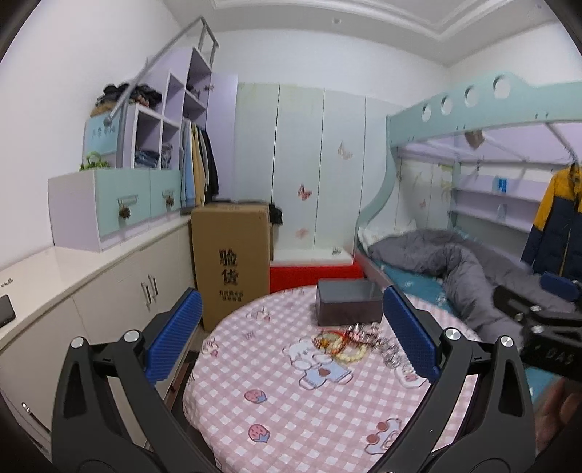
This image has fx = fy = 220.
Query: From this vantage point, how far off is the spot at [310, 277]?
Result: Approximately 167 centimetres
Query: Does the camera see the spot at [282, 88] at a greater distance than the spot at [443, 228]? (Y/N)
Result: N
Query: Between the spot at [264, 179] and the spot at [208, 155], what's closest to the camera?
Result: The spot at [208, 155]
